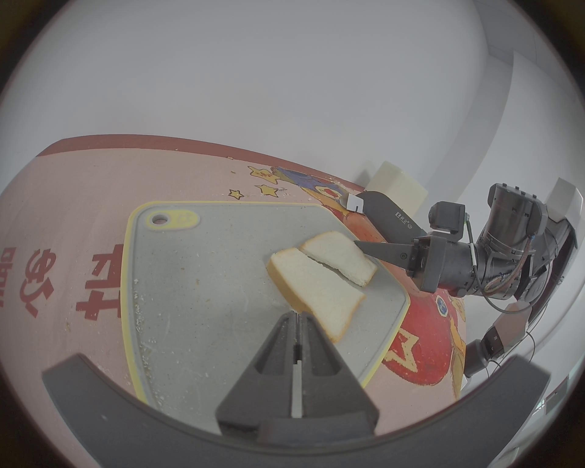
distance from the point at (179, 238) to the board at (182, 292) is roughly 4.4 cm
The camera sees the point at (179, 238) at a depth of 10.4 cm.
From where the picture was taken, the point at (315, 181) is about 39.4 cm away.
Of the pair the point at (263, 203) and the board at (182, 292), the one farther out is the point at (263, 203).
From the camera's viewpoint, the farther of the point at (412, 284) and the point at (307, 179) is the point at (307, 179).
